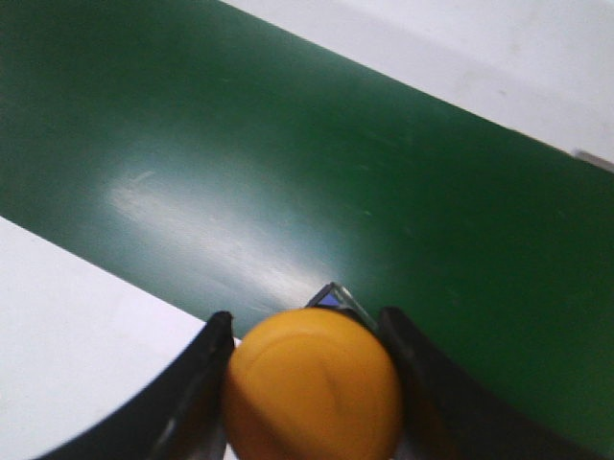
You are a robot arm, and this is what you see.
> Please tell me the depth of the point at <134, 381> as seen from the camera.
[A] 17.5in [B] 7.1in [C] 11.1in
[C]
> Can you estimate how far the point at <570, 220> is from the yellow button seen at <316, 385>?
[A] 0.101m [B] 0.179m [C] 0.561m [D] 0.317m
[B]
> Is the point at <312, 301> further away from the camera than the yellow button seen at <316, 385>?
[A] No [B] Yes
[B]
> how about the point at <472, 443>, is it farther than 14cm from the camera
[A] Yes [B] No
[B]
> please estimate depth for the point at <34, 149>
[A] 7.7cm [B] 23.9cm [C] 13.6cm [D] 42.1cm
[B]
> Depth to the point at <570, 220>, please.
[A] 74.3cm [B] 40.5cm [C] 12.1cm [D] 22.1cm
[D]
